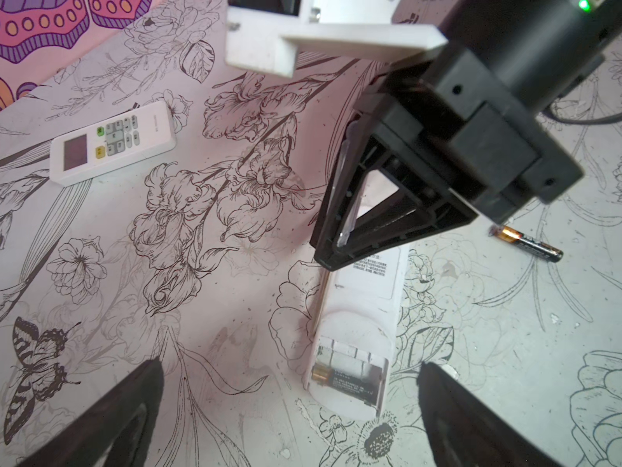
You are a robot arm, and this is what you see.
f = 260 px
Query: If a sheet were pulled sideways across the picture so it covered the face-down remote at pixel (x=357, y=323) before the loose battery at pixel (x=527, y=243), which side would it come from, right or left? Answer in JSON.
Result: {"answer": "left"}
Query: If an outpainting tool extended the scene outward past the loose battery at pixel (x=527, y=243), away from the face-up remote at pixel (x=113, y=141), which border would grow, left or right? Answer in JSON.
Result: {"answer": "right"}
Query: Rebuilding this photo as paper cutout layers, should the face-up remote at pixel (x=113, y=141) be placed in front of the seated battery at pixel (x=341, y=378)? Answer in JSON.
Result: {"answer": "no"}
Query: Would turning the camera left swing it away from or toward the face-up remote at pixel (x=113, y=141)? Answer in JSON.
Result: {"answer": "toward"}
